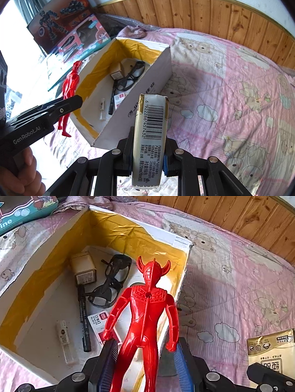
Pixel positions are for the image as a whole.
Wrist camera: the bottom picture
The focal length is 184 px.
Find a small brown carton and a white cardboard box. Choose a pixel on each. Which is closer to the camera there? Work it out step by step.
Small brown carton: at (84, 270), depth ≈ 33.4 cm
White cardboard box: at (31, 278), depth ≈ 25.9 cm
Depths: 25.9 < 33.4
Answer: white cardboard box
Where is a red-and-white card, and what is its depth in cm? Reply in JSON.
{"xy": [95, 324], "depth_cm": 31.7}
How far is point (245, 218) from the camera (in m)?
0.529
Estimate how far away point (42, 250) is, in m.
0.263
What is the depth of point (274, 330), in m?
0.409
